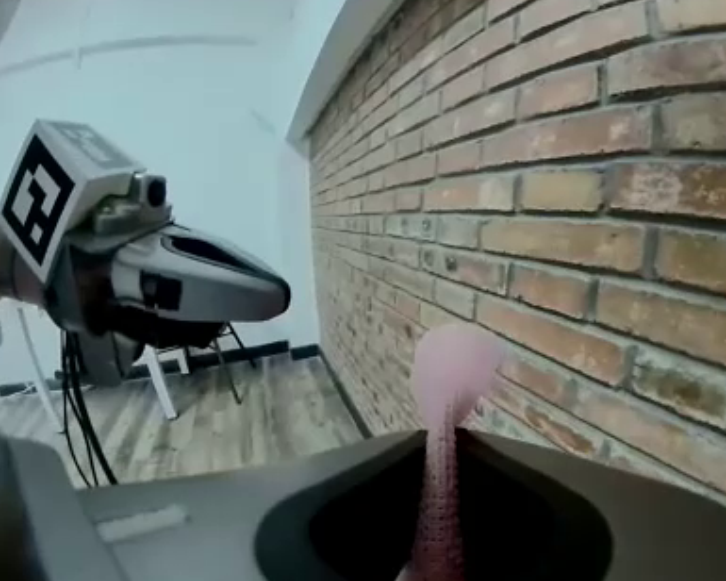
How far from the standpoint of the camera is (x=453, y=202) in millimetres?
444

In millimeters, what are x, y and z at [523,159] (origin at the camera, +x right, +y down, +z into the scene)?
(191, -168, 297)

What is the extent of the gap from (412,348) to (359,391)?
639 mm

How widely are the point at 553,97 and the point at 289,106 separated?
1.532 m

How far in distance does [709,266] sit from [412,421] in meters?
0.719

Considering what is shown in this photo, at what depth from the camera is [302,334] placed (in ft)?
6.789

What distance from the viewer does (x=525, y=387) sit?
1.086 feet

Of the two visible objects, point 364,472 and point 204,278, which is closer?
point 364,472

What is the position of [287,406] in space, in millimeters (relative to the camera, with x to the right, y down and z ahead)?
(-424, 615, 1514)

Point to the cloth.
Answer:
[438, 470]

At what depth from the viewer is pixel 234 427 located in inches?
53.66

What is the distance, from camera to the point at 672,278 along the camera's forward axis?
14.9 cm

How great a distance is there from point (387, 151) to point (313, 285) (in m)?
1.395

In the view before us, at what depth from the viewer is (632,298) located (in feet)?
0.612

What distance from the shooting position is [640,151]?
0.530 feet

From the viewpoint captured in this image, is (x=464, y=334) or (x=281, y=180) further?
(x=281, y=180)

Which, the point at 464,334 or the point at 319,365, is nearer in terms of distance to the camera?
the point at 464,334

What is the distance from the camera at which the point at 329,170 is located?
1.276 m
